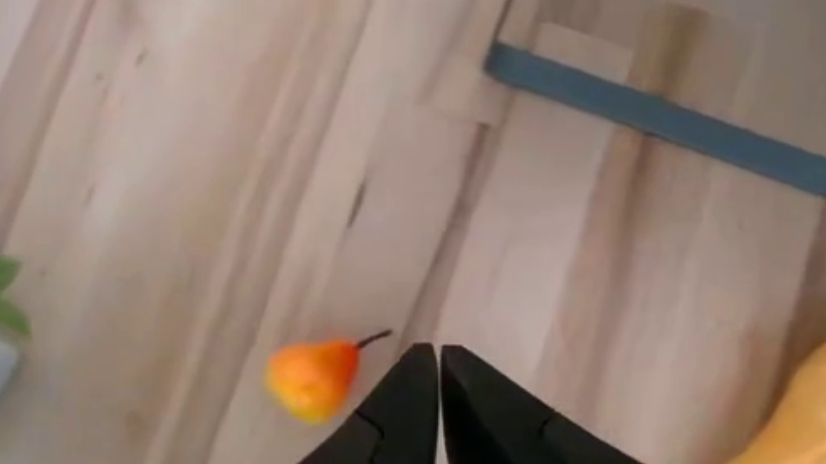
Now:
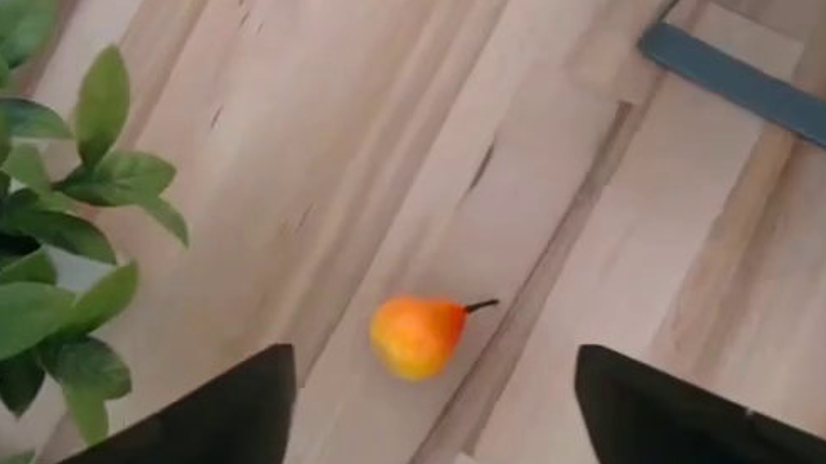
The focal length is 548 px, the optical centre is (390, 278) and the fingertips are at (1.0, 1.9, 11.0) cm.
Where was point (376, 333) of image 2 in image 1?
[270, 383]
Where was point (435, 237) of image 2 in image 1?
[322, 278]
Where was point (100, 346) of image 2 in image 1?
out of view
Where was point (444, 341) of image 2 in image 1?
[338, 380]
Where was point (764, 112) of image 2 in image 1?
[611, 115]
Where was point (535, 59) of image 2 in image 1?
[391, 97]
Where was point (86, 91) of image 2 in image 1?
out of view
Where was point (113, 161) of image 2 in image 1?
out of view
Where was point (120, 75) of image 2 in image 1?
out of view
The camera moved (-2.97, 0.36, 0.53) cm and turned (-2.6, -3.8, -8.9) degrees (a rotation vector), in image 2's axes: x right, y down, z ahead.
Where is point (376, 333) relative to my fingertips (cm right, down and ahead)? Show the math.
Match in image 1: (270, 383)
Lens distortion: small
Without the rotation = (270, 383) rotated by (2.6, 3.8, 8.9) degrees = (296, 340)
Disparity in x = 296 − 376 = -80 px
Pixels from centre = 296 − 390 = -94 px
Depth = (focal length × move right − pixels from centre × move ahead) ÷ disparity = (548 × (-2.97) − (-94) × 0.53) ÷ (-80) = (-1627.56 − (-49.82)) ÷ (-80) = -1577.74 ÷ (-80) = 19.7 cm
Right of the camera = (x − centre x) × depth ÷ focal length = (376 − 390) × 19.7 ÷ 548 = -0.5 cm
Down from the camera = (y − centre y) × depth ÷ focal length = (333 − 278) × 19.7 ÷ 548 = 2.0 cm
Offset = (right, down, depth) − fingertips = (-0.5, 2.0, 19.7) − (1.0, 1.9, 11.0) = (-1.5, 0.1, 8.7) cm
Would closing now pinch that exact spot? no
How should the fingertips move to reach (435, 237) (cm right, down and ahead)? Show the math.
Match in image 1: (322, 278)
Lens distortion: small
Without the rotation = (322, 278) rotated by (2.6, 3.8, 8.9) degrees = (361, 246)
Disparity in x = 361 − 435 = -74 px
Pixels from centre = 361 − 390 = -29 px
Depth = (focal length × move right − pixels from centre × move ahead) ÷ disparity = (548 × (-2.97) − (-29) × 0.53) ÷ (-74) = (-1627.56 − (-15.37)) ÷ (-74) = -1612.19 ÷ (-74) = 21.8 cm
Right of the camera = (x − centre x) × depth ÷ focal length = (435 − 390) × 21.8 ÷ 548 = 1.8 cm
Down from the camera = (y − centre y) × depth ÷ focal length = (237 − 278) × 21.8 ÷ 548 = -1.6 cm
Offset = (right, down, depth) − fingertips = (1.8, -1.6, 21.8) − (1.0, 1.9, 11.0) = (0.8, -3.5, 10.8) cm
Would closing now pinch that exact spot? no
